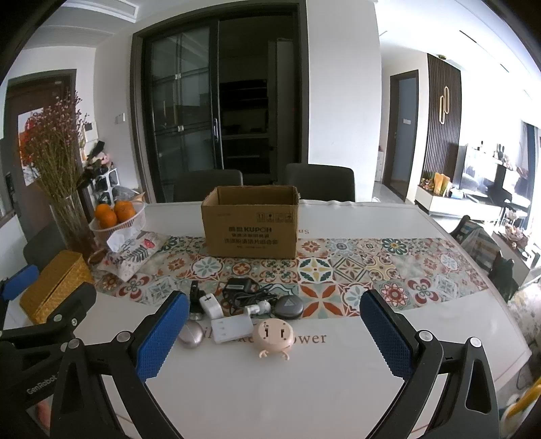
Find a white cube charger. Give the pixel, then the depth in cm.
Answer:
(210, 305), 35.5 cm

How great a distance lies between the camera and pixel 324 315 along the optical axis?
0.38m

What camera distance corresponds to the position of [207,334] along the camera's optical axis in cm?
34.7

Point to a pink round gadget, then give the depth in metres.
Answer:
(274, 337), 0.309 metres

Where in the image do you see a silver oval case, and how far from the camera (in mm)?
(190, 333), 318 mm

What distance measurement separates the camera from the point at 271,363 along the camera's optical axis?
301 millimetres

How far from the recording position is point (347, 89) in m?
1.25

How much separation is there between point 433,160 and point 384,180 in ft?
4.67

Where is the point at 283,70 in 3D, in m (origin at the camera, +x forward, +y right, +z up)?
(1.381, 0.084, 1.379)

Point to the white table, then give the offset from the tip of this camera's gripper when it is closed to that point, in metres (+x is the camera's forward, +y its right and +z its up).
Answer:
(270, 388), offset (0.131, -0.006, -0.207)

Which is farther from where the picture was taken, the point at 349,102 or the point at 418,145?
the point at 418,145

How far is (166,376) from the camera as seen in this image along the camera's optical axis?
10.27 inches

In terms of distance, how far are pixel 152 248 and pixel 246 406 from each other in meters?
0.49

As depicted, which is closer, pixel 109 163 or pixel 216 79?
pixel 216 79

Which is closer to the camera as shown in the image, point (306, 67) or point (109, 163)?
point (306, 67)

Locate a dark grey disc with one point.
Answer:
(287, 306)

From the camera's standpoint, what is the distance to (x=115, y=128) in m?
1.41

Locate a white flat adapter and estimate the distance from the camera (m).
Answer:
[233,328], 0.345 m

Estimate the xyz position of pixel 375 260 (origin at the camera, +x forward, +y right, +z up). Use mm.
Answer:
(524, 280, -77)

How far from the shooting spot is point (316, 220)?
72.3 cm

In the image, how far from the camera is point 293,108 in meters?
1.55

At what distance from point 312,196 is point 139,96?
5.909 ft

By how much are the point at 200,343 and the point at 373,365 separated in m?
0.31
